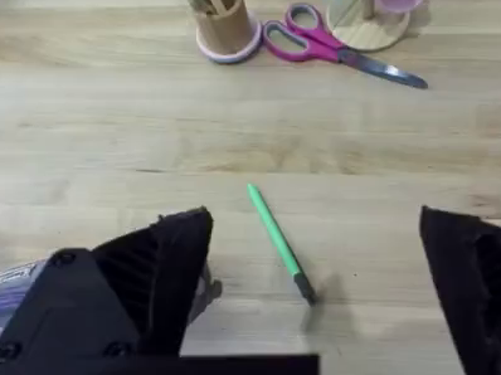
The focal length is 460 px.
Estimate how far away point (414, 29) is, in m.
0.550
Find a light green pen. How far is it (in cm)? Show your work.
Position in the image: (275, 233)
Opposite edges: (248, 184), (314, 304)
Size in the image = sqrt((314 - 248)**2 + (304 - 184)**2) = 137 px
Real size ~ 14.5 cm
Distance from the camera = focal length * real size / size in the image = 460 * 14.5 / 137 = 48.7 cm
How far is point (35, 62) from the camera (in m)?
0.583
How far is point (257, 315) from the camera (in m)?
0.456
